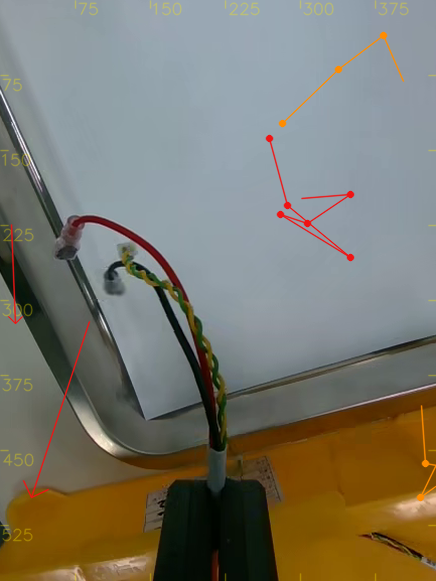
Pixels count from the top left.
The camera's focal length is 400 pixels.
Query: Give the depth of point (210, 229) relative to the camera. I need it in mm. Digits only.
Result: 188
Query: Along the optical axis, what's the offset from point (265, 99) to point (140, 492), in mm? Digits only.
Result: 55
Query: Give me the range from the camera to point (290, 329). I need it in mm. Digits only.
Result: 202
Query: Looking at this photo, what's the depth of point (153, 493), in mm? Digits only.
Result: 220
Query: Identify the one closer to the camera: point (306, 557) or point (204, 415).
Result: point (204, 415)
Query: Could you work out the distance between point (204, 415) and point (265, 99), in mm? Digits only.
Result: 156
